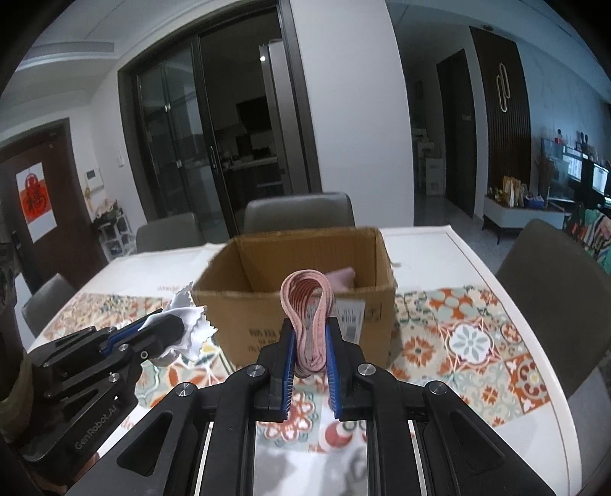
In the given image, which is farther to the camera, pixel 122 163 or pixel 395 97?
pixel 122 163

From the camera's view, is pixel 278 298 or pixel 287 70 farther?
pixel 287 70

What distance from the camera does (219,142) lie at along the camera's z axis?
10.739 feet

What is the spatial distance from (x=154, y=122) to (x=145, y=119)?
11.5 centimetres

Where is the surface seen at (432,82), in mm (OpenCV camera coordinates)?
(1800, -2618, 2309)

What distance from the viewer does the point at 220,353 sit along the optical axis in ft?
1.158

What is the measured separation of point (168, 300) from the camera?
51.0 cm

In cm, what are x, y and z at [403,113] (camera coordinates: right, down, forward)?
(54.8, -87.3, 108.9)

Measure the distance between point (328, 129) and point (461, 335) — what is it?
1283 millimetres

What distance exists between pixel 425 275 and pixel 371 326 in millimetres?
282

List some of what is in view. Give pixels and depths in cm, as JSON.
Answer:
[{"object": "white printed label", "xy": [349, 317], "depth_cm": 22.8}]

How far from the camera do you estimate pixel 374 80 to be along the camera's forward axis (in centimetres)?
101.0

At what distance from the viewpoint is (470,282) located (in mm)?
397

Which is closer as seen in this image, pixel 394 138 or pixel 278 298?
pixel 278 298

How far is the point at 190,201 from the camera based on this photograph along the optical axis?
1.699 meters

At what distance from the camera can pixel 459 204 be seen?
2646 millimetres

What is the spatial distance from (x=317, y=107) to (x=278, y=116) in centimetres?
38.2

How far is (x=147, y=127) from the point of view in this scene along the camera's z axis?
1366 millimetres
